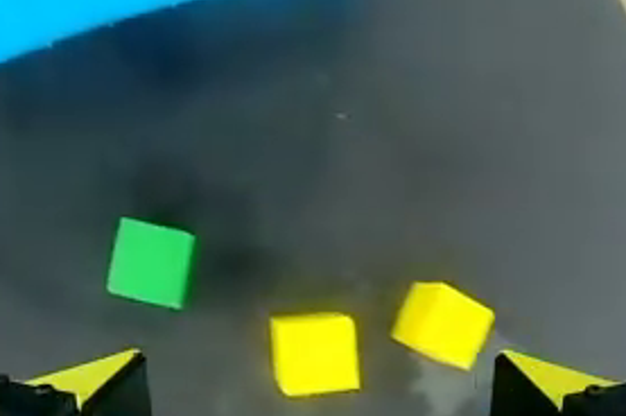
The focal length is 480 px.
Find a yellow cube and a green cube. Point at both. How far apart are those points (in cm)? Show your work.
Yellow cube: at (317, 356), depth ≈ 17.9 cm
Green cube: at (154, 258), depth ≈ 17.4 cm
Difference across the image ≈ 7.3 cm
Depth difference = 17.9 − 17.4 = 0.5 cm
Total distance = √(difference across the image² + depth difference²) = √(7.3² + 0.5²) = 7.3 cm
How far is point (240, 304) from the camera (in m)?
0.20
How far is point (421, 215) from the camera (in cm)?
23.0
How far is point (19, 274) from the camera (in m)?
0.18
